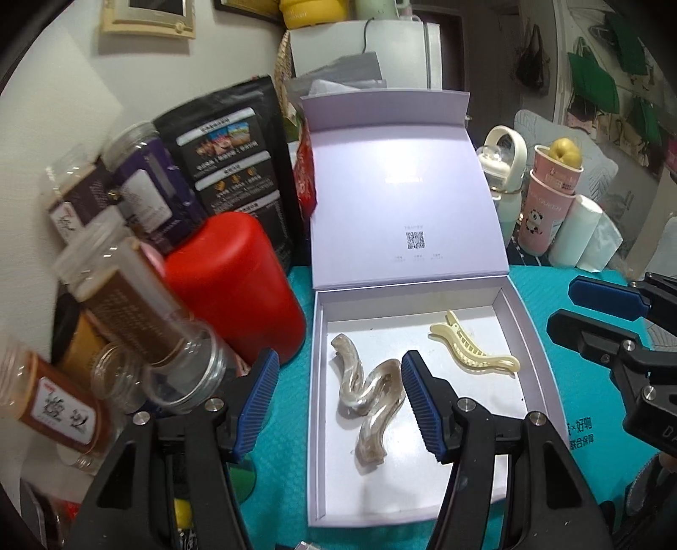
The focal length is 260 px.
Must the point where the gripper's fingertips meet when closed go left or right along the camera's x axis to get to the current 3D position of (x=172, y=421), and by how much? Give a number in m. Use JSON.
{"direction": "left", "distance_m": 0.055}

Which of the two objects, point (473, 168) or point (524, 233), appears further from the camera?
point (524, 233)

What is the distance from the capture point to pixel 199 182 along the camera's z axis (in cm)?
22.5

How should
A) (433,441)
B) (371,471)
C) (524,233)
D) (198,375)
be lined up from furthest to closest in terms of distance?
(524,233) > (371,471) > (198,375) > (433,441)

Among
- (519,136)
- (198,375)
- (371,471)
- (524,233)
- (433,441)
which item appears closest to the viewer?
(433,441)

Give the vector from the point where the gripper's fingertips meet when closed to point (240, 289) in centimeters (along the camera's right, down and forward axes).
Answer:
(-7.6, -3.3, 6.5)

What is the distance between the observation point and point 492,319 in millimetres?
277

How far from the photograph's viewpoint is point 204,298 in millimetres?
182

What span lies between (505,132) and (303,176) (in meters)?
0.276

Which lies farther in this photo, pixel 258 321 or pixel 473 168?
pixel 473 168

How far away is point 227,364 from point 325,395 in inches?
4.19

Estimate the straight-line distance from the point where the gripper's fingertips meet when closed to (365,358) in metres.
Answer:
0.149

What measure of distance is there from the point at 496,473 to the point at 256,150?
0.409 meters

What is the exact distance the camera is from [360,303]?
0.926 feet

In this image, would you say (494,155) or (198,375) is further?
(494,155)

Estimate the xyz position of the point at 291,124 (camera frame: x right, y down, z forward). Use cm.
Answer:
(-9.1, -32.3, 43.7)

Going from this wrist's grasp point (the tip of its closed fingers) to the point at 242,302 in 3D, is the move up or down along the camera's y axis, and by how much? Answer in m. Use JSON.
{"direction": "up", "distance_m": 0.022}

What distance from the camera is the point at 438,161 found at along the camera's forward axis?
28.0 cm

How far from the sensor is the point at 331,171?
291 mm

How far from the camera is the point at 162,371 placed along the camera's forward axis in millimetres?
153

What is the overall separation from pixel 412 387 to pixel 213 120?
0.286m

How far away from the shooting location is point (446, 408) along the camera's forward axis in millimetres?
75

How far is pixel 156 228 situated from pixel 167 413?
165 mm

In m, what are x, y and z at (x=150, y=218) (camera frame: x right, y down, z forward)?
(-0.159, -0.058, 0.174)

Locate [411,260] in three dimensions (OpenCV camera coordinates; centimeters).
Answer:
(7.7, -2.7, 26.3)

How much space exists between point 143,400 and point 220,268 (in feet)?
0.470

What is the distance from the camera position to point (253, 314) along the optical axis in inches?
8.48
